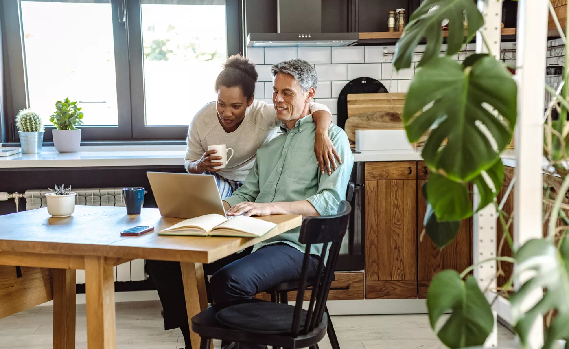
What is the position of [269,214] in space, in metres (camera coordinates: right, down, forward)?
(-0.06, 0.15, 1.97)

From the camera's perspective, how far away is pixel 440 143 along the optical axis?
3.30 ft

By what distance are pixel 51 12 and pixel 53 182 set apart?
3.76ft

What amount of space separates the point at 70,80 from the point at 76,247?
7.87 feet

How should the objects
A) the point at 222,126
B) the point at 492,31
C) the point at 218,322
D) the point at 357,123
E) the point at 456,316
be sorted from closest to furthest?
the point at 456,316
the point at 492,31
the point at 218,322
the point at 222,126
the point at 357,123

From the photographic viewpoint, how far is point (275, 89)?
2361 mm

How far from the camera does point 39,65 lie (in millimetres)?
3547

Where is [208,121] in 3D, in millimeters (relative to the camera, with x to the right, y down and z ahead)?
(-380, -266, 2699)

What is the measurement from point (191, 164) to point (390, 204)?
119 cm

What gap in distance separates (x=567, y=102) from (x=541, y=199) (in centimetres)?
22

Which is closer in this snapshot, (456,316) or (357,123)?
(456,316)

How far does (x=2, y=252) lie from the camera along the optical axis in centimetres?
164

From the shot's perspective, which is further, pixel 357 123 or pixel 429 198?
pixel 357 123

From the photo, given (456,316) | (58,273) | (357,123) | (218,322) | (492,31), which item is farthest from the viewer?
(357,123)

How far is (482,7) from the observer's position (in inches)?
53.9

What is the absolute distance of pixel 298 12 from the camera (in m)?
3.23

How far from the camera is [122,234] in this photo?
1.62 m

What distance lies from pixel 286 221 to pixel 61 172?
1993 mm

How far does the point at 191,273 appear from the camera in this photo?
2.01 m

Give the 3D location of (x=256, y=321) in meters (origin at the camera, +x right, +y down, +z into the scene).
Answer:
(-0.08, 0.44, 1.62)

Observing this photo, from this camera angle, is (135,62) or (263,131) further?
(135,62)

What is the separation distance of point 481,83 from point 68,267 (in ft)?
4.06

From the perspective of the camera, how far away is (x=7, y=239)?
62.1 inches
